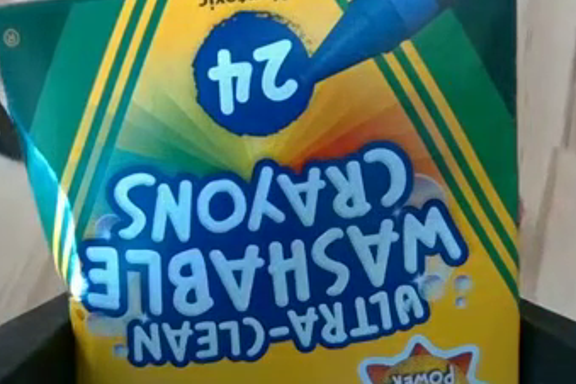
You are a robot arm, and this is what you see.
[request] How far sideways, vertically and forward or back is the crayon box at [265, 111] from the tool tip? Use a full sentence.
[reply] The move is 8 millimeters to the left, 43 millimeters up and 21 millimeters back.
